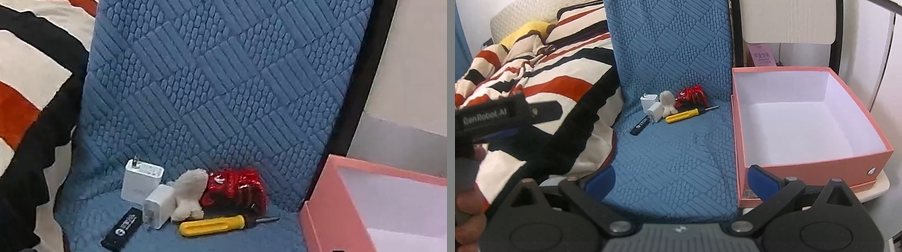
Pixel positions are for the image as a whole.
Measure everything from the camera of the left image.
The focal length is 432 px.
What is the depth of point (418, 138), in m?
1.054
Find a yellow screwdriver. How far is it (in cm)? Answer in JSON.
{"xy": [213, 223], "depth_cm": 57.7}
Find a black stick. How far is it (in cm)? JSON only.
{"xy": [122, 231], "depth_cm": 54.0}
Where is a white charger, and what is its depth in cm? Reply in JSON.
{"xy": [143, 177], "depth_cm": 58.7}
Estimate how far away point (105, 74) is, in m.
0.573
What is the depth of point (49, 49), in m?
0.583
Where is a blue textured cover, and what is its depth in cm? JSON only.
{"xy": [231, 23], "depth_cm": 54.3}
